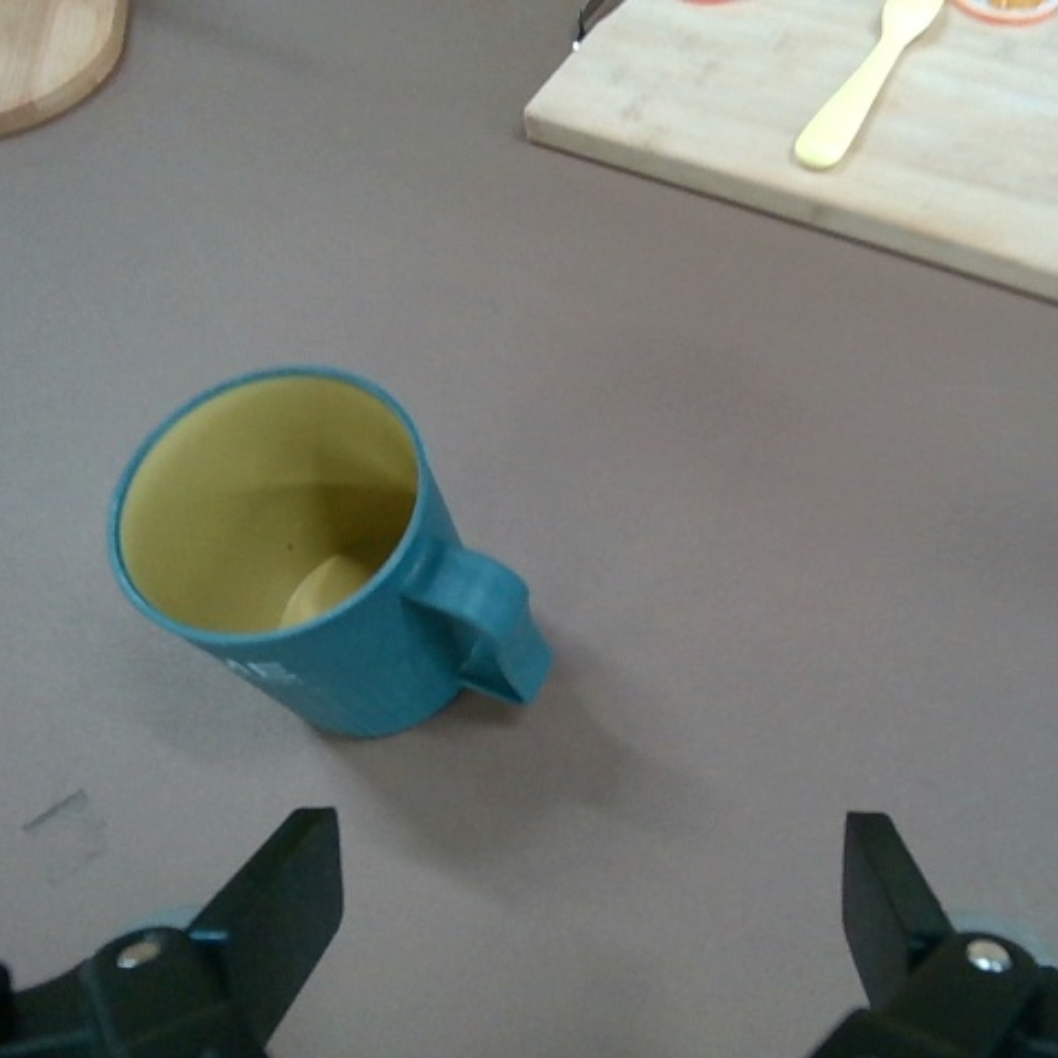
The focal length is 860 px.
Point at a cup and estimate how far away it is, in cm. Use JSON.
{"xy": [283, 534], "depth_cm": 28.0}
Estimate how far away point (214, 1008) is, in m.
0.089
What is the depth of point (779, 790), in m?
0.272
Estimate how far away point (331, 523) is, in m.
0.290
